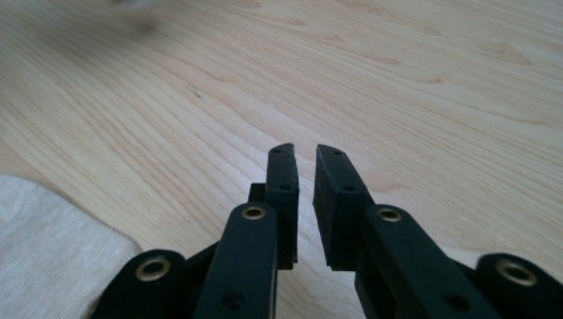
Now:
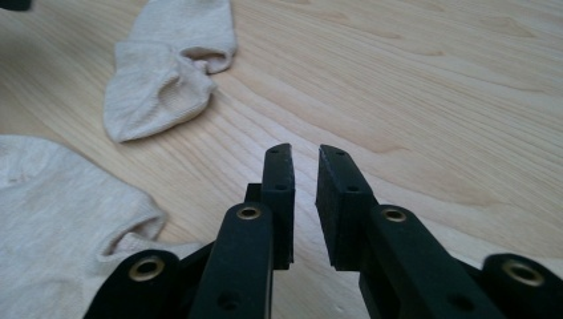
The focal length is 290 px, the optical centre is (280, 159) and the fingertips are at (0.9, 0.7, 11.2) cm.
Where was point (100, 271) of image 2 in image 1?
out of view
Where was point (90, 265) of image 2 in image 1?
out of view
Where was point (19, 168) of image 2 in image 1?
out of view
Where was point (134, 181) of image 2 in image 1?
[118, 224]
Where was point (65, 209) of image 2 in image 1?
[39, 261]
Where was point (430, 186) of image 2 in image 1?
[433, 230]
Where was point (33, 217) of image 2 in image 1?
[3, 272]
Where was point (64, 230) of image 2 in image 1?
[37, 287]
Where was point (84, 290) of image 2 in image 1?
out of view
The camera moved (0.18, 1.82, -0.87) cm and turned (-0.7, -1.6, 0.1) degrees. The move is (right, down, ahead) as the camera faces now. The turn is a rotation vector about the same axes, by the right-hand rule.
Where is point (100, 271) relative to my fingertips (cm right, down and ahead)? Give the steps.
Same point in image 1: out of view, so can't triangulate
Estimated depth ≈ 11.3 cm
Right of the camera = (x - centre x) × depth / focal length = (100 - 280) × 11.3 / 290 = -7.0 cm
Down from the camera = (y - centre y) × depth / focal length = (271 - 159) × 11.3 / 290 = 4.4 cm
From the fingertips = (right, down, depth) - fingertips = (-7.0, 4.4, 11.3) - (0.9, 0.7, 11.2) = (-7.9, 3.7, 0.1) cm
Would closing now pinch that exact spot? no
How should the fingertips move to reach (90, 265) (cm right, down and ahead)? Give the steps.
Same point in image 1: out of view, so can't triangulate
Estimated depth ≈ 11.6 cm
Right of the camera = (x - centre x) × depth / focal length = (90 - 280) × 11.6 / 290 = -7.6 cm
Down from the camera = (y - centre y) × depth / focal length = (265 - 159) × 11.6 / 290 = 4.2 cm
From the fingertips = (right, down, depth) - fingertips = (-7.6, 4.2, 11.6) - (0.9, 0.7, 11.2) = (-8.5, 3.5, 0.4) cm
Would closing now pinch that exact spot? no
